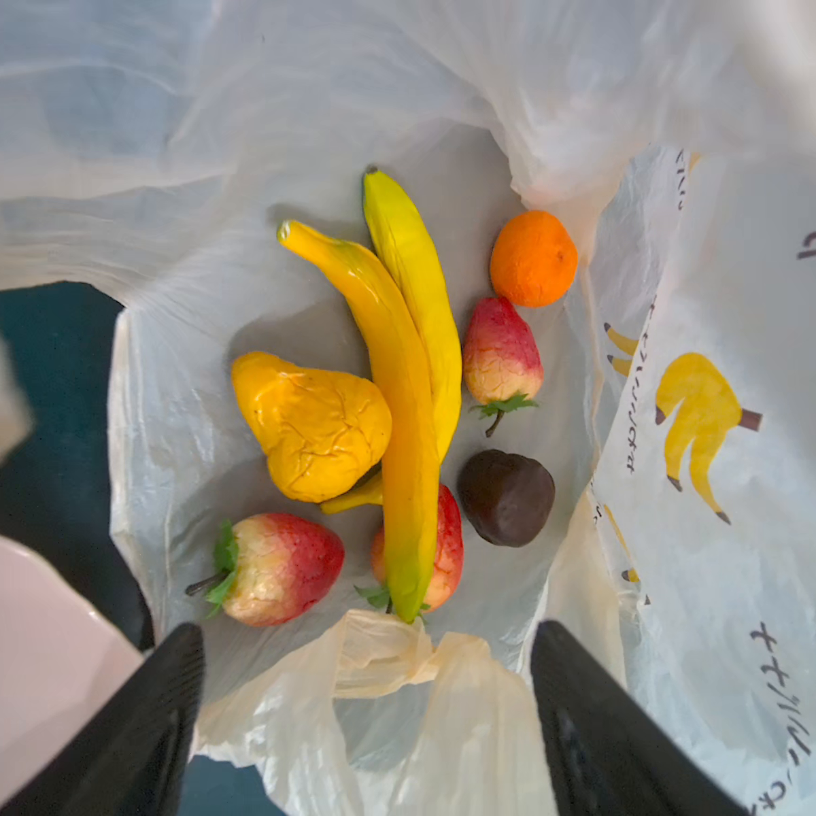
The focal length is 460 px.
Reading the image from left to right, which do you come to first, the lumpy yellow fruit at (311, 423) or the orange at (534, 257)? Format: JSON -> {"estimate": "the lumpy yellow fruit"}
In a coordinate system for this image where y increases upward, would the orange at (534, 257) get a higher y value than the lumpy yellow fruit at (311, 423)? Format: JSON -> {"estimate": "yes"}
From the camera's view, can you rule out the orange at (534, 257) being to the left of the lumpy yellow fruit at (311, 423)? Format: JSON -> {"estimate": "yes"}
